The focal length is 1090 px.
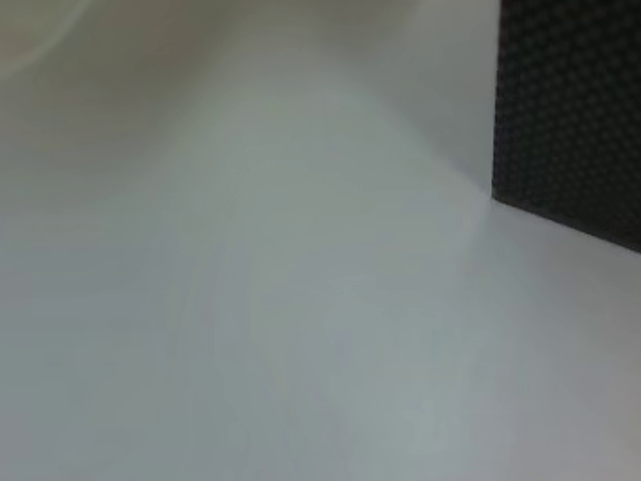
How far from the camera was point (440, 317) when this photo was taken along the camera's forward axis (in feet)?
0.708

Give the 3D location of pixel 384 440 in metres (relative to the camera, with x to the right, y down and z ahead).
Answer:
(0.013, 0.039, 0.212)

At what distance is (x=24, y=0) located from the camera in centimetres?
24.9

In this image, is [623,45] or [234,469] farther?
[234,469]

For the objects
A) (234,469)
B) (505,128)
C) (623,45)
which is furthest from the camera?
(234,469)

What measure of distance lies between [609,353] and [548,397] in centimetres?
1.4

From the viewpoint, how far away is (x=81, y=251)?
9.09 inches

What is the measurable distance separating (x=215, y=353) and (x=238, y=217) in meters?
0.029

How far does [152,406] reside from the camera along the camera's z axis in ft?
0.723

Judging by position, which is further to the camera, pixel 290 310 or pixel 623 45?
pixel 290 310

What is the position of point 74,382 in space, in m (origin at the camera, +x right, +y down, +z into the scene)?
(-0.051, 0.030, 0.224)

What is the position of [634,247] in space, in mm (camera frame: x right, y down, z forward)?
(60, 2, 212)

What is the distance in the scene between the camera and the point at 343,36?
23.4 cm

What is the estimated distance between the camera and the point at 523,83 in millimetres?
159

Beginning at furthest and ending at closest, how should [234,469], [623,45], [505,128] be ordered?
[234,469], [505,128], [623,45]

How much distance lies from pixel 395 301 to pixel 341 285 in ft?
0.038

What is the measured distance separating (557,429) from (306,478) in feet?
0.160

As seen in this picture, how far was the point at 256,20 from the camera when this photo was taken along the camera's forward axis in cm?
23.8

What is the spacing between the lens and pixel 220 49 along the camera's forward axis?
0.238 metres

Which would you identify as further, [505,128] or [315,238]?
[315,238]

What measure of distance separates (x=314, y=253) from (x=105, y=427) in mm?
56

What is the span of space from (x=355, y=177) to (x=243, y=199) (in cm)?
2.4

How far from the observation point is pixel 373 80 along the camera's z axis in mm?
230
